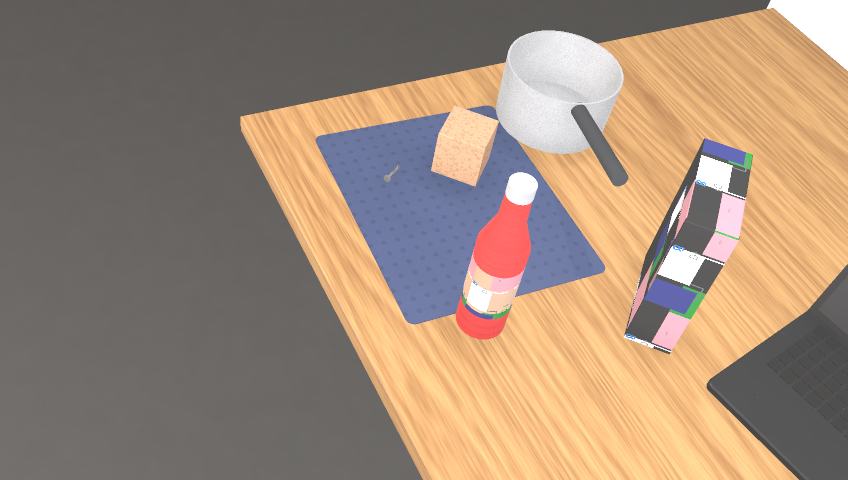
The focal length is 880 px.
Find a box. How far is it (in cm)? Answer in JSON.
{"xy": [690, 245], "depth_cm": 94.0}
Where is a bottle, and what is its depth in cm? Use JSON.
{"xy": [498, 262], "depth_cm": 93.9}
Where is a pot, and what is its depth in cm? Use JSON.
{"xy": [561, 79], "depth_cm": 137.9}
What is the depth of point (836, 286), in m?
1.100
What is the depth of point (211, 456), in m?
1.845
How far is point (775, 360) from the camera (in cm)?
106.8
